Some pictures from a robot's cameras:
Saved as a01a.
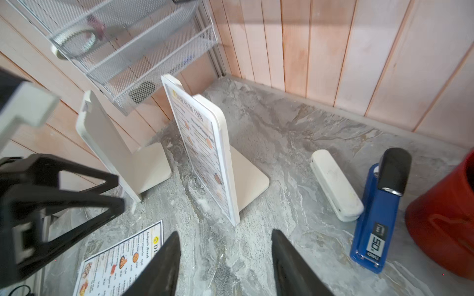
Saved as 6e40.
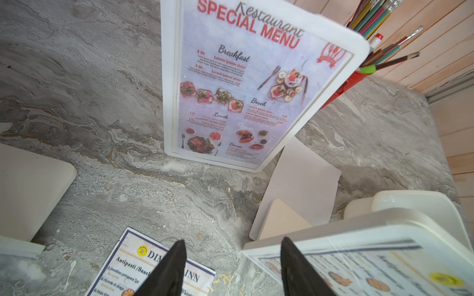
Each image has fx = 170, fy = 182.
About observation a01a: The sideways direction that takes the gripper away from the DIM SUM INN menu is right.
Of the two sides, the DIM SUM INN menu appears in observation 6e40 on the left.
